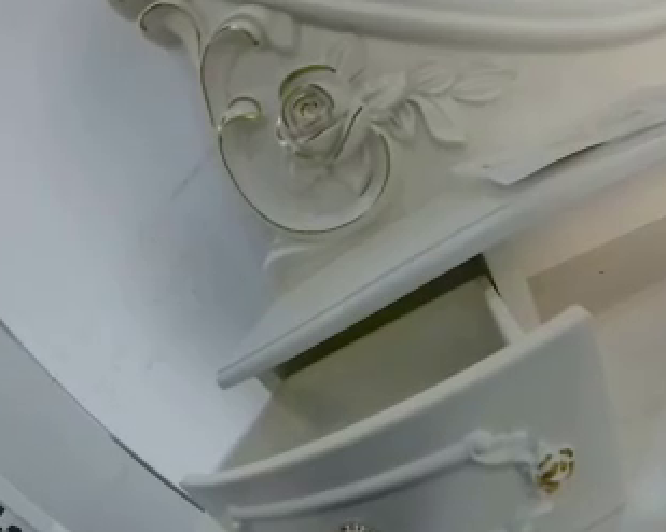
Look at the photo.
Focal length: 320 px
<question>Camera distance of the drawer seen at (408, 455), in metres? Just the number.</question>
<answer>0.086</answer>
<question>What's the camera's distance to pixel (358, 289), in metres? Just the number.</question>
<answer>0.141</answer>
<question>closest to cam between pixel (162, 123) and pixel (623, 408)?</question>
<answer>pixel (623, 408)</answer>
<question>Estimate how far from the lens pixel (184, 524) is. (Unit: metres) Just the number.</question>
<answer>0.627</answer>
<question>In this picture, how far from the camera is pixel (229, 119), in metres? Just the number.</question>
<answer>0.253</answer>
